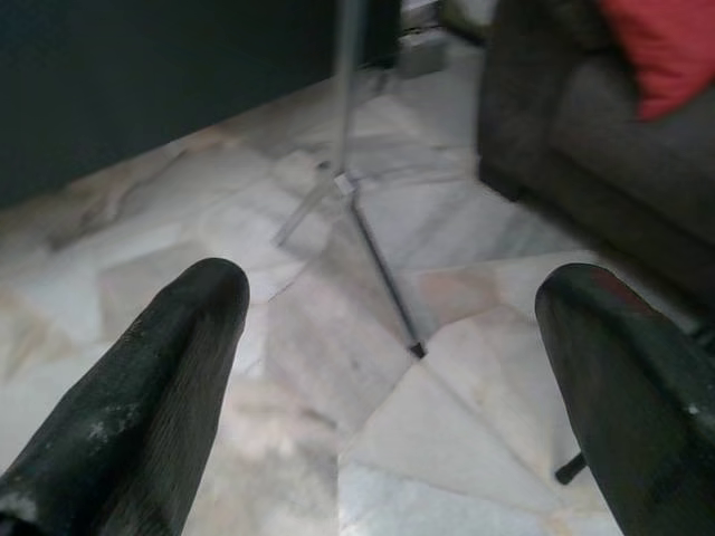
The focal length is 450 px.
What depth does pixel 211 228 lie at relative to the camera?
0.988m

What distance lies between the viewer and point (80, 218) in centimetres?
98.6

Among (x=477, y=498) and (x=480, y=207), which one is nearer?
(x=477, y=498)

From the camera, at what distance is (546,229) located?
1034 millimetres

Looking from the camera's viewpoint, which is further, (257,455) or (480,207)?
(480,207)

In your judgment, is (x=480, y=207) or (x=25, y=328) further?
(x=480, y=207)

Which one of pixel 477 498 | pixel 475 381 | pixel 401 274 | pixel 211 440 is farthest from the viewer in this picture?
pixel 401 274

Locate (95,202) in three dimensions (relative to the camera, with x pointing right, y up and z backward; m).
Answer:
(-0.603, 0.157, -1.016)

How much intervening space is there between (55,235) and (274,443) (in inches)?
26.27

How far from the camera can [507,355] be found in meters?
0.848

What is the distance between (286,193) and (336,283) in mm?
281

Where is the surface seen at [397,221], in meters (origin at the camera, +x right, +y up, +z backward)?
(0.084, 0.113, -1.027)

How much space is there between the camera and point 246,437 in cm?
73.0

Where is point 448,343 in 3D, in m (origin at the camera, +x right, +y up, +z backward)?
(0.167, -0.137, -0.855)

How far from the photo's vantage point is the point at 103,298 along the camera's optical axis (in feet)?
2.860

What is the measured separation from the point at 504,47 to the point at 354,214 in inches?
19.20

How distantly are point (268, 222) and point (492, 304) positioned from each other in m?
0.510

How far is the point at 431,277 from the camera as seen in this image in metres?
0.940

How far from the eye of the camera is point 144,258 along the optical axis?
929 millimetres

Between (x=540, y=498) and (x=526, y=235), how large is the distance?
0.548 meters

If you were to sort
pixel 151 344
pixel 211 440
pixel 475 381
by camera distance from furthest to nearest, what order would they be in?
pixel 475 381
pixel 211 440
pixel 151 344

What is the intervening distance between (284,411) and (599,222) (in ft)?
2.313

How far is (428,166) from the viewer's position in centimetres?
114.8
